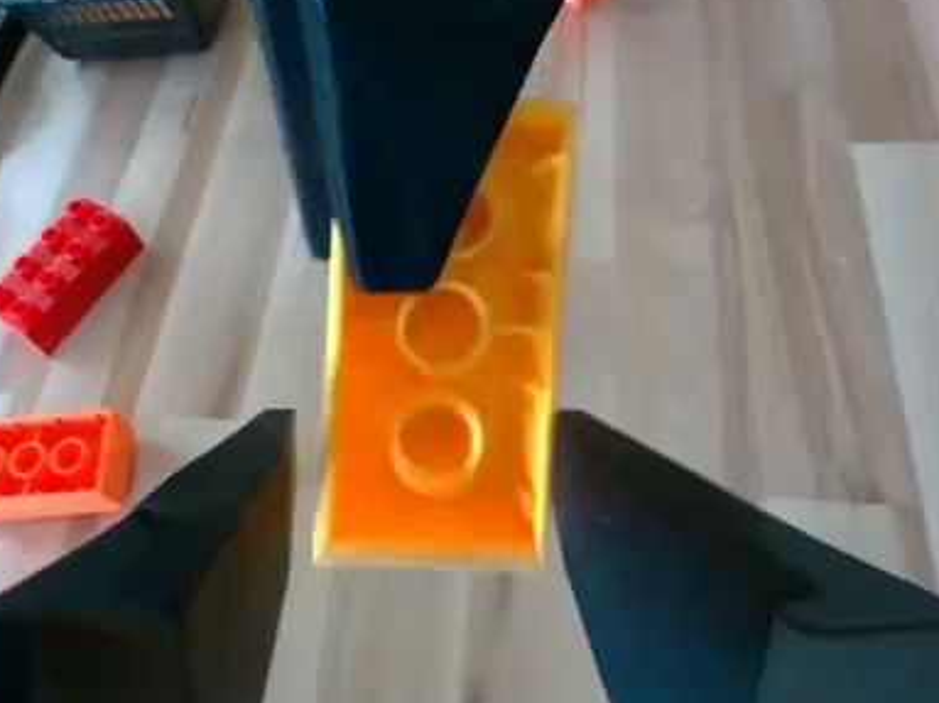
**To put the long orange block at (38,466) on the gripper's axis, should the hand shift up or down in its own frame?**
You'd move down.

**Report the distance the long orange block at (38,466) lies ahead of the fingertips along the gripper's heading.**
About 147 millimeters, forward only.

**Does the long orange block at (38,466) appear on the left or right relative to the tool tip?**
The answer is left.

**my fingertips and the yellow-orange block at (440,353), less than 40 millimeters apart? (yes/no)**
Yes.

